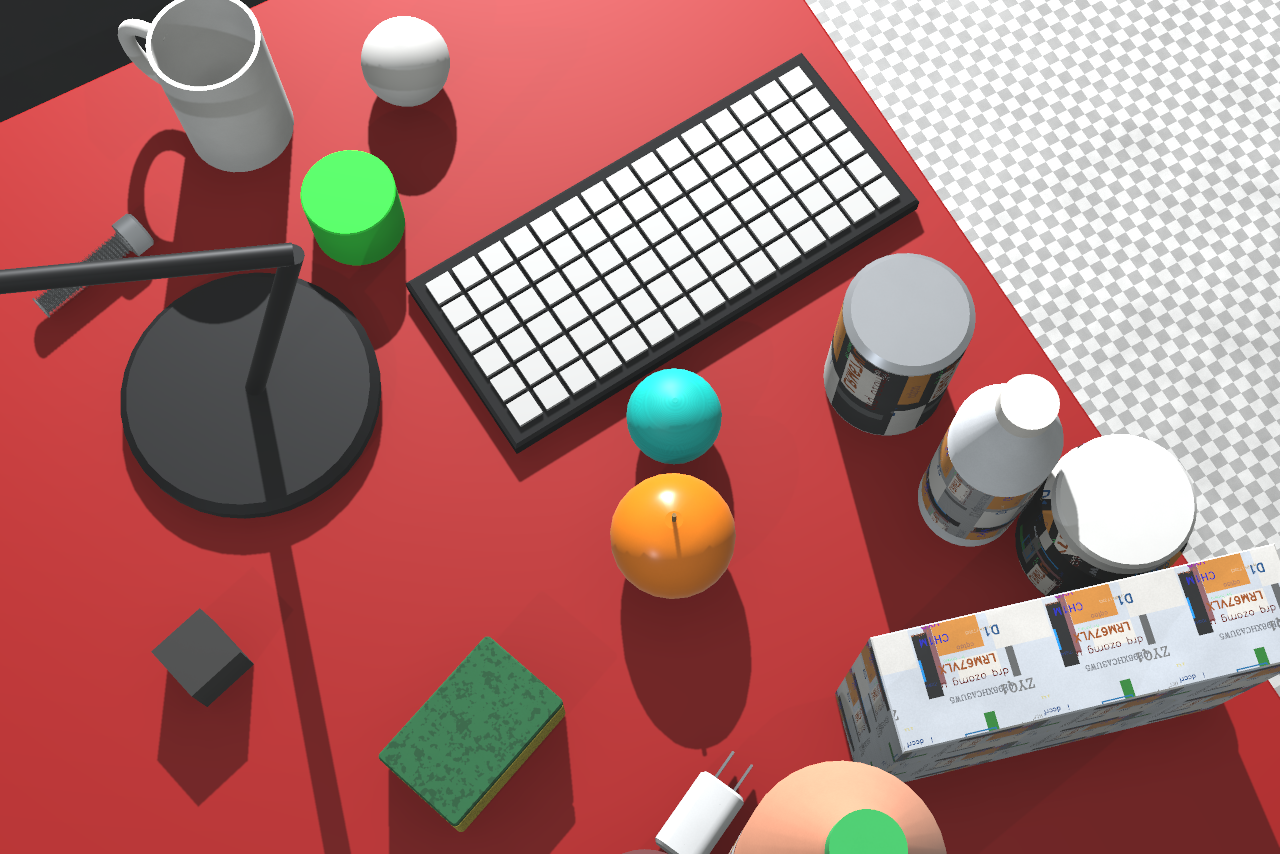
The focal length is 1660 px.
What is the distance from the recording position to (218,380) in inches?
39.60

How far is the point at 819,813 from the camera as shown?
67.2 cm

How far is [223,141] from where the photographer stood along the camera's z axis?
1034 mm

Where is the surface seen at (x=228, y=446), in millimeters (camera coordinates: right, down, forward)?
(-246, 12, 992)

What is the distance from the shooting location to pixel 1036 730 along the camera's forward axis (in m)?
0.841

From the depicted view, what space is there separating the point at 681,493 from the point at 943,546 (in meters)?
0.171

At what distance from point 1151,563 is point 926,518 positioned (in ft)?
0.477

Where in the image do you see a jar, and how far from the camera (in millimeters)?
(1106, 515), 897 millimeters

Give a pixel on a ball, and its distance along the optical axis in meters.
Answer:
(674, 416), 0.959 meters

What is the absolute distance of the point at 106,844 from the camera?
93.4 centimetres

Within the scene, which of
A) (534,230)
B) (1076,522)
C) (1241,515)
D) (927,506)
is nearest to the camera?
(1076,522)

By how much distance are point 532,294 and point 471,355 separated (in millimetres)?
54

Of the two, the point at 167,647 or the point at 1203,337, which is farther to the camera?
the point at 1203,337

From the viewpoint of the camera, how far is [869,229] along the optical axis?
41.11 inches

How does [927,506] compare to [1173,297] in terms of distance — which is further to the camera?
[1173,297]

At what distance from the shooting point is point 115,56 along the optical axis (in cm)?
135.7

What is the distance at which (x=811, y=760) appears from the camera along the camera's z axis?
0.949 m

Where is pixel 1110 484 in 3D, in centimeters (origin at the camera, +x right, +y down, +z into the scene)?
(25.6, 3.1, 90.3)

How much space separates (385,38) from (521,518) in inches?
12.38
